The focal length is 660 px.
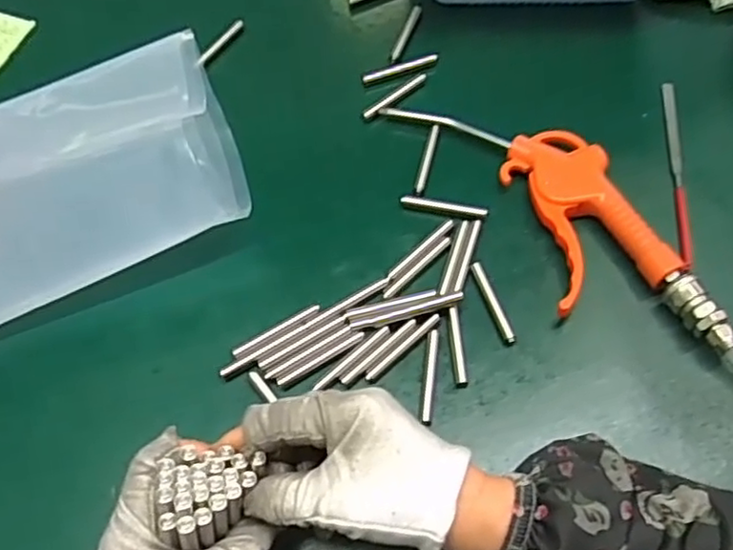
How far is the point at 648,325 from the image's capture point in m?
0.39

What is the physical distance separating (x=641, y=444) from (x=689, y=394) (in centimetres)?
4.3

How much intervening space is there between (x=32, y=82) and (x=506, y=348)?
1.383 feet

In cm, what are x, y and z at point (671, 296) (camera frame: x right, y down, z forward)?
(18.3, 1.3, 38.2)

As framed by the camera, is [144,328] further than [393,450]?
Yes

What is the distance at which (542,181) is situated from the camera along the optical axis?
433 millimetres

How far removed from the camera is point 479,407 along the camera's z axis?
377 mm

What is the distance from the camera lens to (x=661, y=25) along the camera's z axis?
54.6 centimetres

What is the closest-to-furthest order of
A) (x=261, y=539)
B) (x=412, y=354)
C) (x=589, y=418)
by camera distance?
(x=261, y=539)
(x=589, y=418)
(x=412, y=354)

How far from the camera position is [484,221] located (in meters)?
0.44

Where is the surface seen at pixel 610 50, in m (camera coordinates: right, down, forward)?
(0.208, -0.189, 0.563)

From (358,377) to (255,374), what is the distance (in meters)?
0.06

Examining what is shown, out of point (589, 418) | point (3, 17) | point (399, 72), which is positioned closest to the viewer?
point (589, 418)

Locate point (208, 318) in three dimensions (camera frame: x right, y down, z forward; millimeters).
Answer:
(-99, 29, 434)

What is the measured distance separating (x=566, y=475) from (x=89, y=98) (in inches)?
16.38

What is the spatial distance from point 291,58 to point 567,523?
0.41 m

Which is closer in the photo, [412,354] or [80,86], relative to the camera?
[412,354]

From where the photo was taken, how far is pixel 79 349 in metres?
0.42

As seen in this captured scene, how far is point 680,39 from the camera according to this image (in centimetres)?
54.7

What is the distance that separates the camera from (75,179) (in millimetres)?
446

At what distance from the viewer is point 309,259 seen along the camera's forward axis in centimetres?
45.4

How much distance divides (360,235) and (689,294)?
0.698ft

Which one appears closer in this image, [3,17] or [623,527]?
[623,527]
